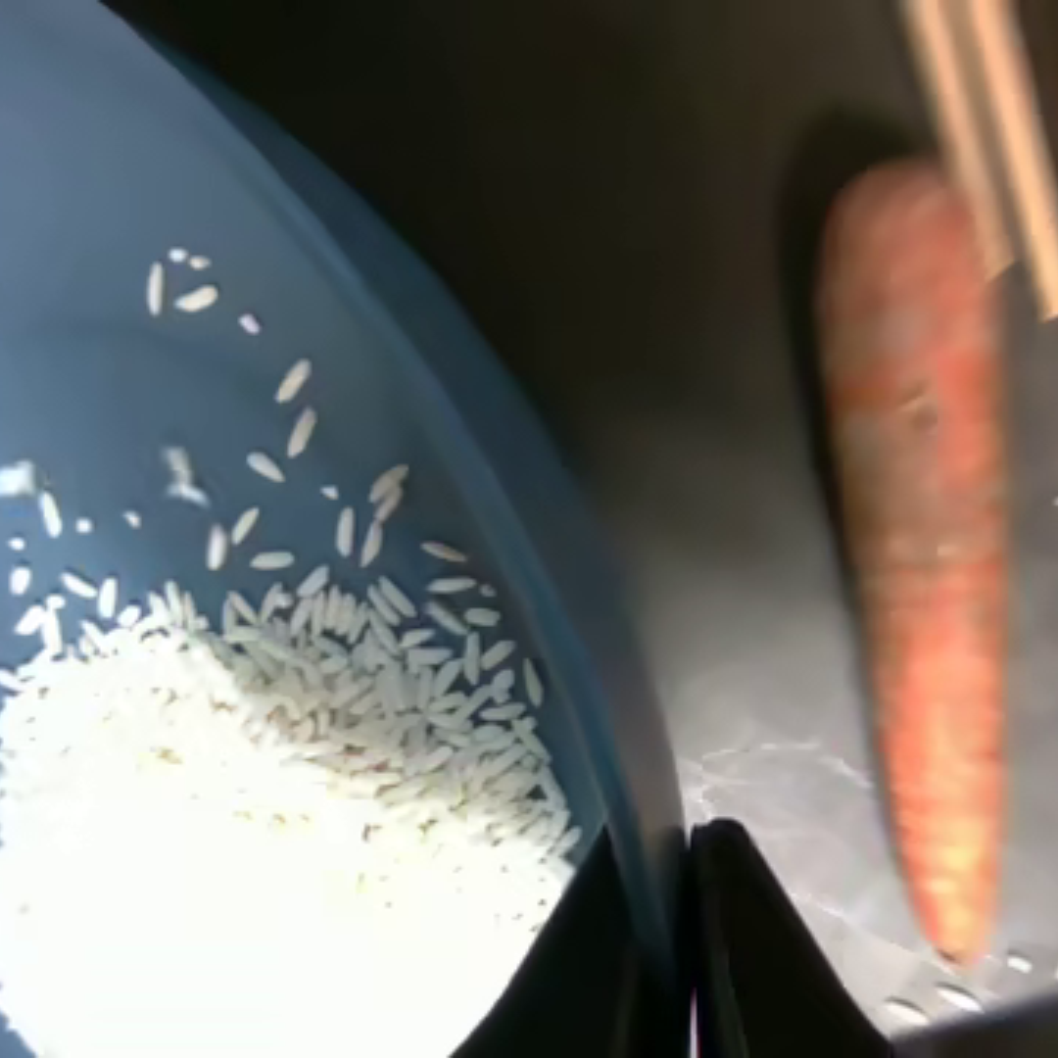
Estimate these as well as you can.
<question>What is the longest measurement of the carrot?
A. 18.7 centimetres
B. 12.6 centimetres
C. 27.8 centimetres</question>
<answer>B</answer>
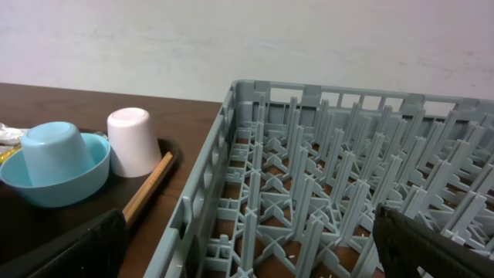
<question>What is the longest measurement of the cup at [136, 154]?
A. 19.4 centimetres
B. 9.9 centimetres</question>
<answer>B</answer>
